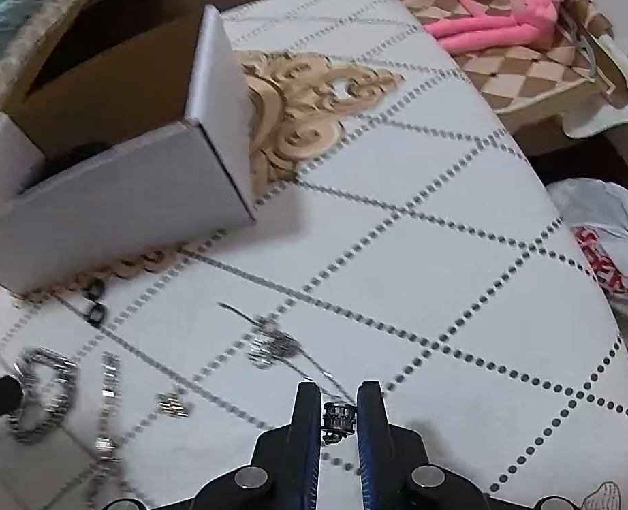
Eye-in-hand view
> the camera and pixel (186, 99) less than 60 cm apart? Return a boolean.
true
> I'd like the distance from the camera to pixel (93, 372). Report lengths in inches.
7.5 in
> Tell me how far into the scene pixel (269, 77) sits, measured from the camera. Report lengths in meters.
0.282 m
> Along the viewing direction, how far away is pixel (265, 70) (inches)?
11.4 in
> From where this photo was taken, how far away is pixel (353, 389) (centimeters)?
15.9 cm
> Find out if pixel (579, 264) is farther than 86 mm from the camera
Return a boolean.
true
